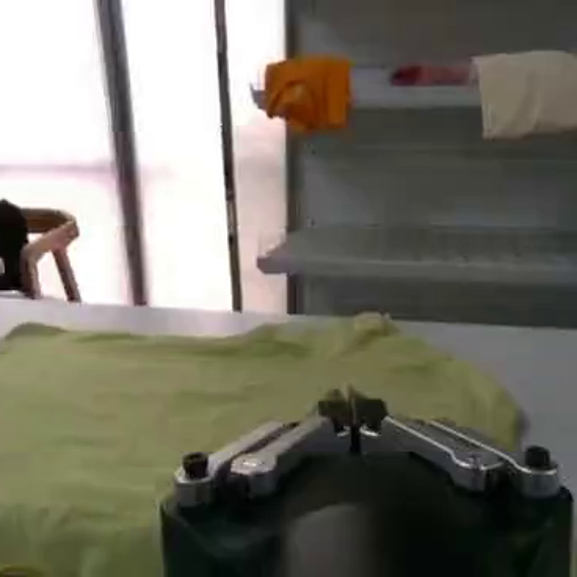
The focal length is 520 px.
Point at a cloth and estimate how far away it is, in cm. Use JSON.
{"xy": [530, 83], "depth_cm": 99.8}
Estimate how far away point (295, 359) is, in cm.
51.3
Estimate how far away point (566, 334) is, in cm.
57.1
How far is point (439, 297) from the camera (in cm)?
149.8
